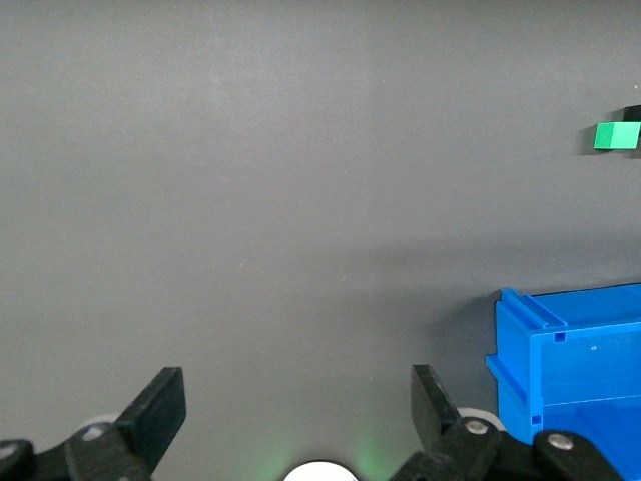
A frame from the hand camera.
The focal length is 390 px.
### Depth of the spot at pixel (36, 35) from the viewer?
52.7 centimeters.

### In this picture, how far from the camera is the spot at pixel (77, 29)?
52.4 centimeters.

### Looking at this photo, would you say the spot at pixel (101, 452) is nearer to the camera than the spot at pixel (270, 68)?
Yes.

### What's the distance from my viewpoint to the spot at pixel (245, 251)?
59.7 centimeters.

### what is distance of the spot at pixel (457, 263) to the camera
59.6 centimeters.

